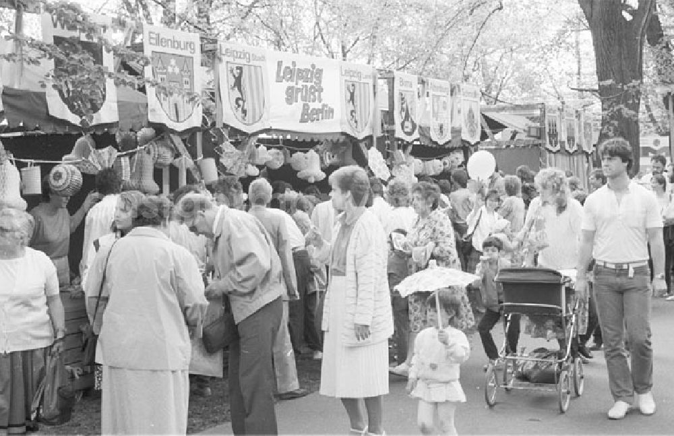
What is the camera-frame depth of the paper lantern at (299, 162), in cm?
1395.3
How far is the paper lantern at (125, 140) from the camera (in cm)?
1060.9
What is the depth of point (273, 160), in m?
13.453
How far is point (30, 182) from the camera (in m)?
9.445
